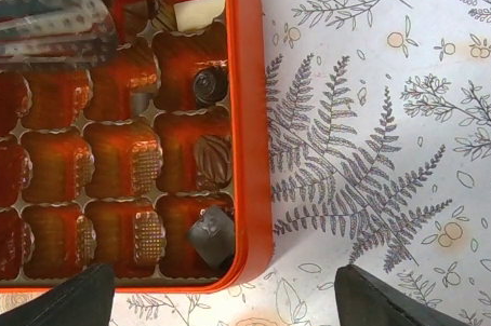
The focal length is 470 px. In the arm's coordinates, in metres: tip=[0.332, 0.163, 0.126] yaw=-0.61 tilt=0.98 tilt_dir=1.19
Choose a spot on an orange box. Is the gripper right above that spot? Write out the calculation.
Orange box: pixel (252, 116)
Where the gripper would land: (295, 263)
Offset right in the picture ~ -0.014 m
Offset up in the picture ~ 0.077 m
Picture right, in the arm's axes = (cos(yaw), sin(yaw)) = (cos(-0.61), sin(-0.61)) = (0.820, -0.573)
Picture up, in the arm's axes = (-sin(yaw), cos(yaw)) = (0.573, 0.820)
Move = offset right * picture right + offset up * picture up = -0.014 * (0.820, -0.573) + 0.077 * (0.573, 0.820) = (0.033, 0.071) m
Goal = tip + move = (0.332, 0.163) + (0.033, 0.071) = (0.365, 0.234) m
Length of the move = sqrt(0.033**2 + 0.071**2) = 0.078 m
Lined up (within 0.02 m)? 0.078 >= 0.02, so no
